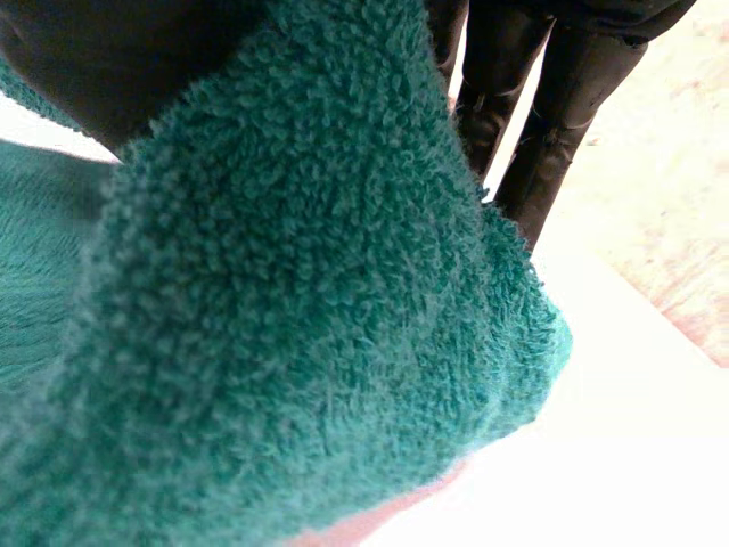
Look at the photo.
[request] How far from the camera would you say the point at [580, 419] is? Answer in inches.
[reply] Relative to the camera, the point at [580, 419] sits at a depth of 9.4 in.
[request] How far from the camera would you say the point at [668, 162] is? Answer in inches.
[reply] Relative to the camera, the point at [668, 162] sits at a depth of 20.8 in.
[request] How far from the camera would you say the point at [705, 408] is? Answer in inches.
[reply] Relative to the camera, the point at [705, 408] sits at a depth of 14.1 in.
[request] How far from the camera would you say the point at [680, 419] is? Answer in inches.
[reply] Relative to the camera, the point at [680, 419] sits at a depth of 12.2 in.
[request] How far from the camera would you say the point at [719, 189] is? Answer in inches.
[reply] Relative to the camera, the point at [719, 189] sits at a depth of 19.4 in.
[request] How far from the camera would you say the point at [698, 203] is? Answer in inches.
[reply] Relative to the camera, the point at [698, 203] sits at a depth of 19.9 in.
